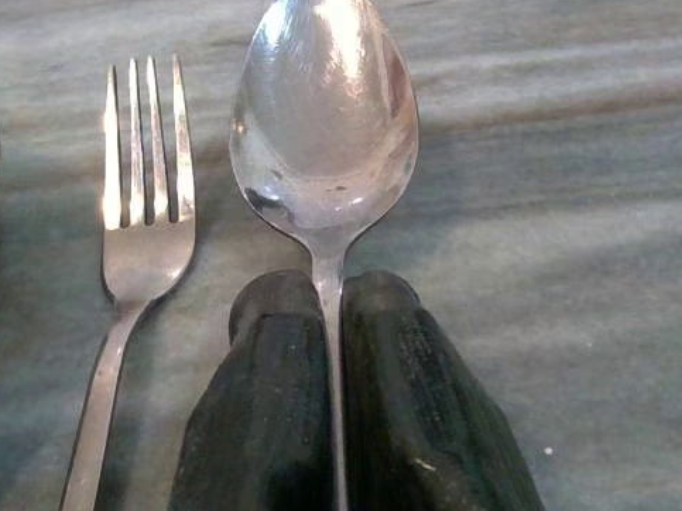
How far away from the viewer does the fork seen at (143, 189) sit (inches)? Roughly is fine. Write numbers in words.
Six inches.

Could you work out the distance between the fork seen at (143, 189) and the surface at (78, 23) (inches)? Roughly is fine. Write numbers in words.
Six inches.

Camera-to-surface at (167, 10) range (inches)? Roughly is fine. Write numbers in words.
Ten inches.

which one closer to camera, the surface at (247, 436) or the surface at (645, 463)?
The surface at (247, 436).

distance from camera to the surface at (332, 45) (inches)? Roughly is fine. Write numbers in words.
Five inches.

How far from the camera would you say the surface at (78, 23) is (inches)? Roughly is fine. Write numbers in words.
Ten inches.

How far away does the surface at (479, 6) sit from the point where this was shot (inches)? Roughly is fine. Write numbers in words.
Eight inches.

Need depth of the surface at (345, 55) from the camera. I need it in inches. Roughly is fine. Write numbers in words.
Five inches.

